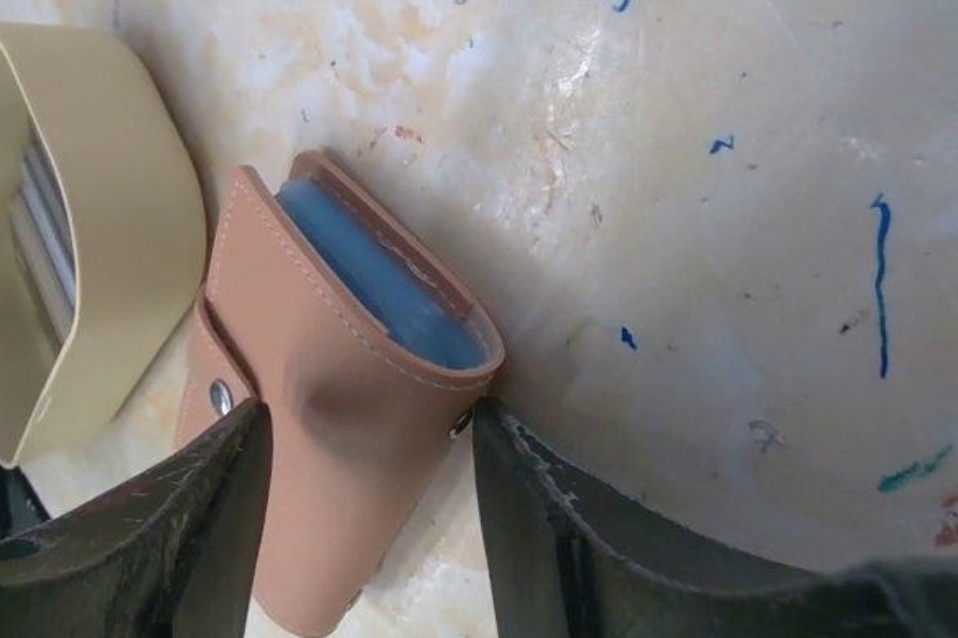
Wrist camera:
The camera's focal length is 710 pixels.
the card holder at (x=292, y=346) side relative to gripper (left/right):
Left.
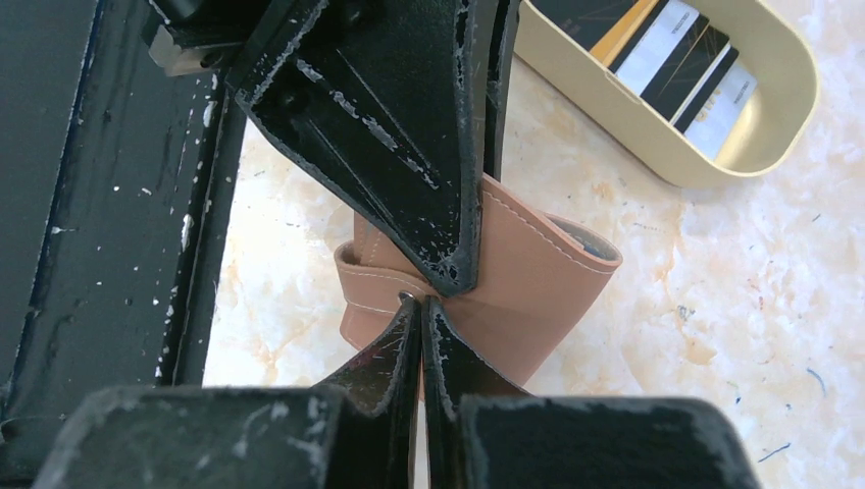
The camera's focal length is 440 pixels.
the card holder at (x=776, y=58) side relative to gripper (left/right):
Right.
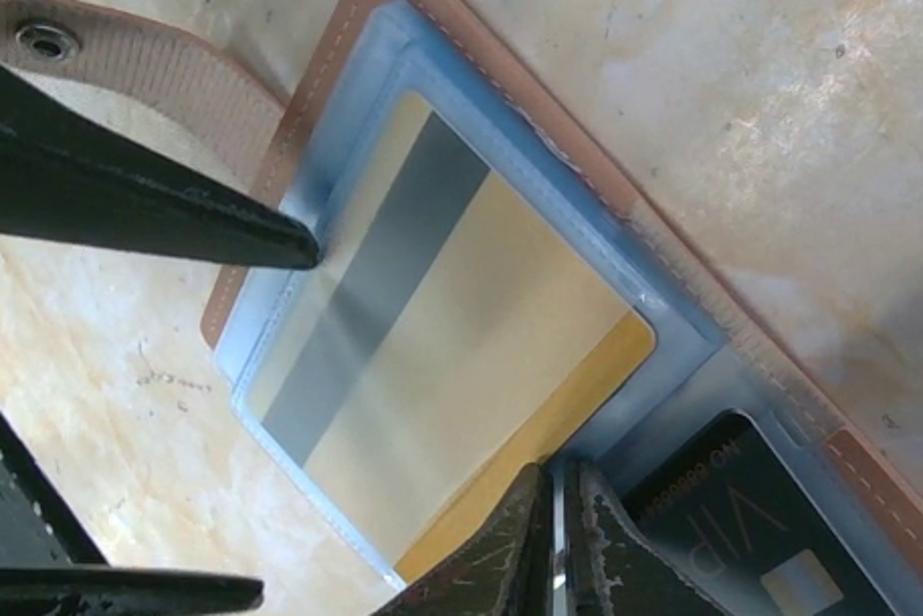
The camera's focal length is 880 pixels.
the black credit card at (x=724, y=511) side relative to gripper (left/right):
Right.
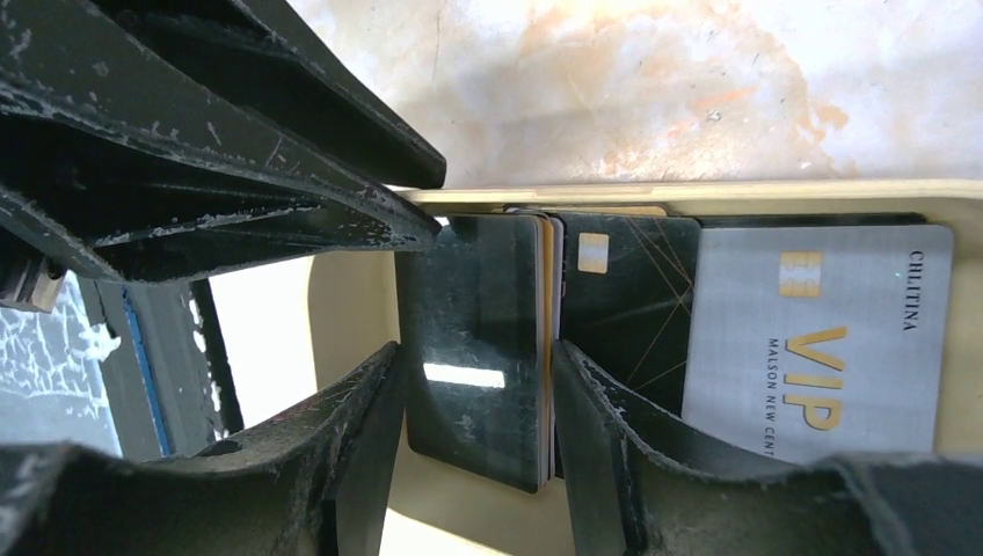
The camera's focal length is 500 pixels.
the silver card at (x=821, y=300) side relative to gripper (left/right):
Right.
